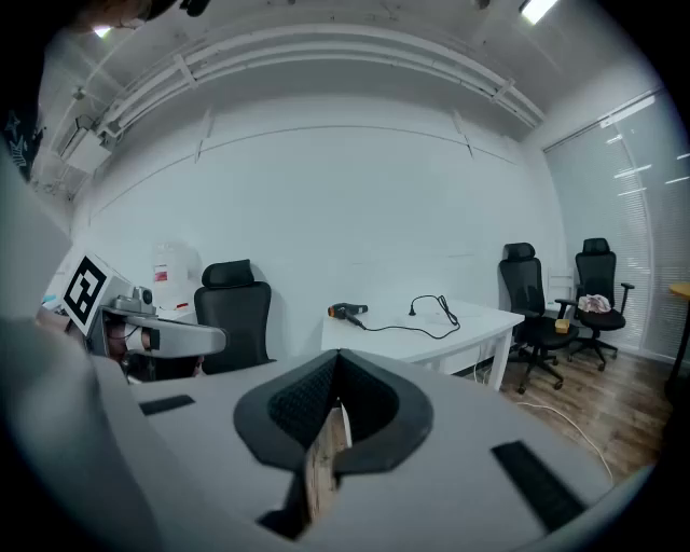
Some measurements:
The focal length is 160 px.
(1) At what distance from the camera does the point at (320,300) appear? (Unit: mm) No need to be exact. Leave out the unit.
Solution: 1018
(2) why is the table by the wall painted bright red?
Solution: it's not red, it's white
(3) Report the point-to-point distance between the point at (271,189) and the white wall located at (346,195). (Unit: mm) No need to be exact. Leave out the unit.
Solution: 516
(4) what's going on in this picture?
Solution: a fisheye view from a gripper shows an office-like room with black mesh chairs, a white table holding a corded handheld tool, and part of a robot or device with a square black-and-white marker on the left.
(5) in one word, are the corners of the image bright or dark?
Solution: dark
